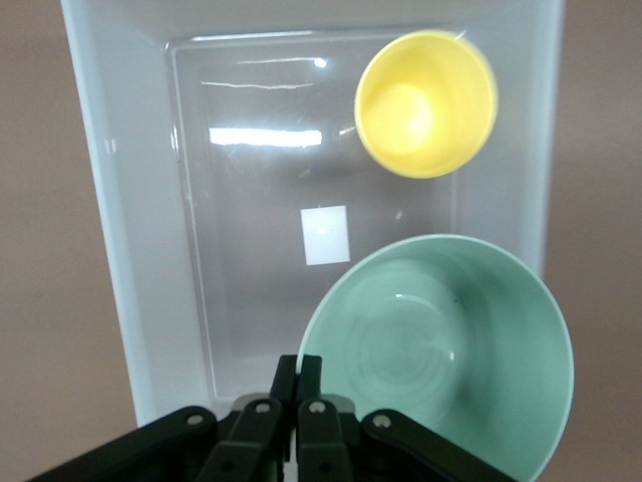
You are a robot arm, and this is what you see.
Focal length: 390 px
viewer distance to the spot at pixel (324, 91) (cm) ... 29.2
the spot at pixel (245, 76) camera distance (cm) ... 28.9
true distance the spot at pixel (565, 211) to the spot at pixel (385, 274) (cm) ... 20.0
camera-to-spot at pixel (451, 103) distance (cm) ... 25.5
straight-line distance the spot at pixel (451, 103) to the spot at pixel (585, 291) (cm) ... 20.2
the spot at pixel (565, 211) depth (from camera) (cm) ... 31.1
